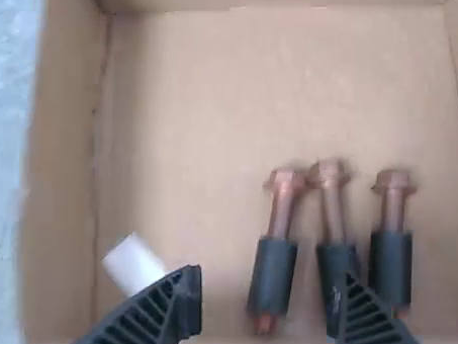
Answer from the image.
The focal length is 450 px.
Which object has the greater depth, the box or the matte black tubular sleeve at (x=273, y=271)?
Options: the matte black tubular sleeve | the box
the box
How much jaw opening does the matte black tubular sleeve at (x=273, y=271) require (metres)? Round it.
0.02 m
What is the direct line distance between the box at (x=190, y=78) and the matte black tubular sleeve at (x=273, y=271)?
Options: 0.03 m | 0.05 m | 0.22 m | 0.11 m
0.11 m
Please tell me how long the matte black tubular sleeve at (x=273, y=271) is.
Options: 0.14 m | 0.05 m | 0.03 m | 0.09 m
0.03 m
